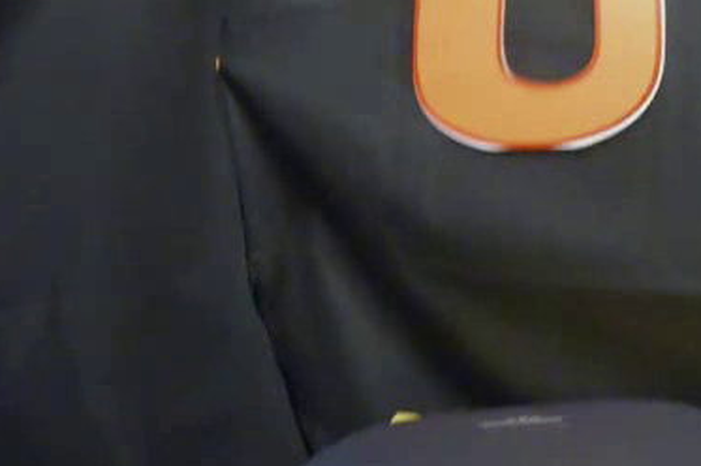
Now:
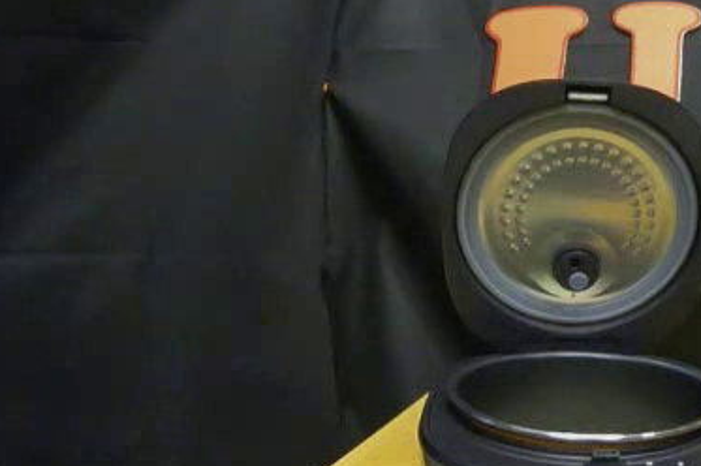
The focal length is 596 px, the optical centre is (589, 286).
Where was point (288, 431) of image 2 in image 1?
[255, 464]
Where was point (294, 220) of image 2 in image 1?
[209, 232]
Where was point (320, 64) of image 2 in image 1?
[208, 39]
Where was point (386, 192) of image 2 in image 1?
[308, 184]
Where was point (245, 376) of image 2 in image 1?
[194, 417]
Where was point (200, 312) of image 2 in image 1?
[127, 358]
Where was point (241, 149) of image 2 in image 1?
[131, 161]
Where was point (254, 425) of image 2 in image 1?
[217, 465]
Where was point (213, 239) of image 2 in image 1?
[121, 274]
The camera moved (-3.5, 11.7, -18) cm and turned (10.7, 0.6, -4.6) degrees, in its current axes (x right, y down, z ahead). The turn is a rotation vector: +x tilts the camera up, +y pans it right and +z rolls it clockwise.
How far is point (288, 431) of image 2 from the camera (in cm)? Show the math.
Match in image 1: (255, 464)
Lens distortion: too large to triangulate
Depth by eye ≈ 83.5 cm
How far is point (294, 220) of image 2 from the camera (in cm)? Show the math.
Match in image 1: (209, 232)
Lens distortion: too large to triangulate
Depth by eye ≈ 82.3 cm
